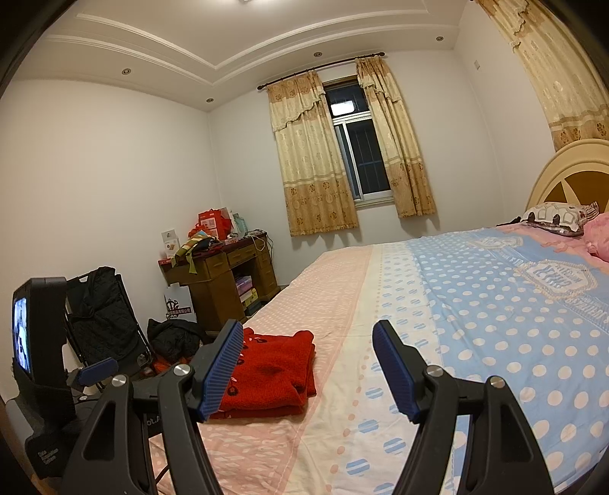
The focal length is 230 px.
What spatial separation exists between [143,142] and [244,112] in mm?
1368

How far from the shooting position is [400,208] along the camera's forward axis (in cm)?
216.8

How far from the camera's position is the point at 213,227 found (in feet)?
7.672

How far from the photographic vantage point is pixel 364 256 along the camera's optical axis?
1.324m

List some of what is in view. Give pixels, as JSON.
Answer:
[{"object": "headboard", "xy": [571, 171]}]

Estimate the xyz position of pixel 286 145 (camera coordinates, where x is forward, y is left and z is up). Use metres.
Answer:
(2.403, 0.229, 1.317)

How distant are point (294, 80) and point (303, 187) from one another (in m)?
1.371

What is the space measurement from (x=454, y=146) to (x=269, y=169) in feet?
6.924

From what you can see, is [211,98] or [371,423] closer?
[371,423]

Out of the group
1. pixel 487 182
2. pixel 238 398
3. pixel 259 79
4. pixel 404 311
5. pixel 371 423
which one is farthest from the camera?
pixel 259 79

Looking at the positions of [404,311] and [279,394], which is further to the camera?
[404,311]

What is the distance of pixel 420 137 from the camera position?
6.471ft

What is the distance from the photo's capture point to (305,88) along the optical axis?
2139mm

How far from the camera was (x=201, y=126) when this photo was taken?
2.513m

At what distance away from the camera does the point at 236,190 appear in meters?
2.768

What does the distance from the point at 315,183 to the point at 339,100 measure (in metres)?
1.060

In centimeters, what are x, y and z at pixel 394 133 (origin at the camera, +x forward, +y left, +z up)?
(198.3, -89.0, 130.7)

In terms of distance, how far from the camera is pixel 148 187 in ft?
5.857
